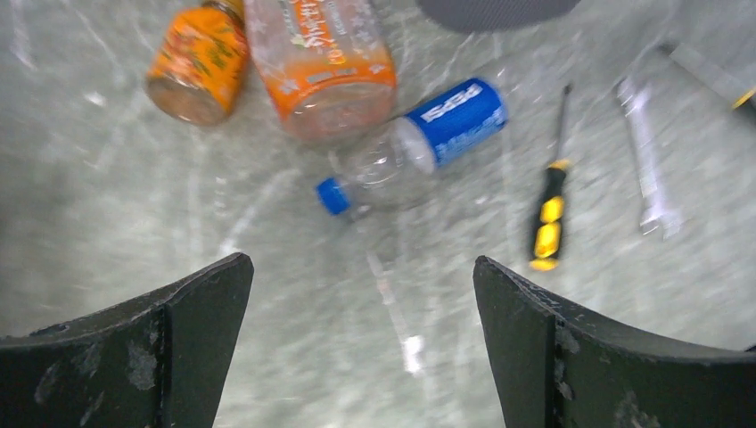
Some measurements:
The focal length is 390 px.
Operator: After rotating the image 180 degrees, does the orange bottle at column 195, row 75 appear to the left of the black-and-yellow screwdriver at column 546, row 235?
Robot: No
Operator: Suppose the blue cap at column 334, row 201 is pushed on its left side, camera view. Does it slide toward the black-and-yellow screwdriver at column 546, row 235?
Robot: Yes
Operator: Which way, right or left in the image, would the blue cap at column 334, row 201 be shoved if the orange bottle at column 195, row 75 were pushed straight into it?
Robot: Right
